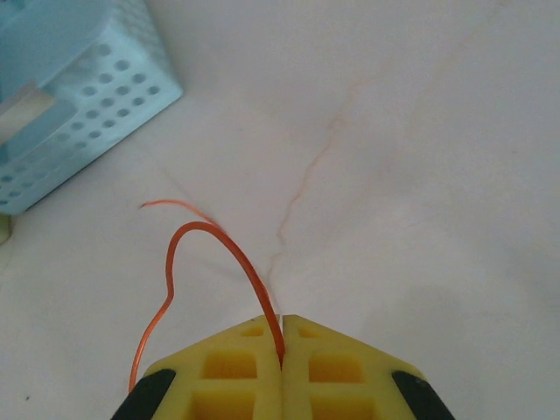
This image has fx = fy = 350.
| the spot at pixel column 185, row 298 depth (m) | 0.221 |
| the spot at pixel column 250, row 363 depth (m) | 0.072 |
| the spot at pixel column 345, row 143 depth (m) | 0.207 |
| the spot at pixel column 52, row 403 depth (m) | 0.240 |
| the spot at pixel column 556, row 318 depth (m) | 0.148 |
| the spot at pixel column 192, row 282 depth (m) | 0.223 |
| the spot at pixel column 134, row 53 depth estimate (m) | 0.216 |
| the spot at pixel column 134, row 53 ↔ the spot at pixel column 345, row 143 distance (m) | 0.144 |
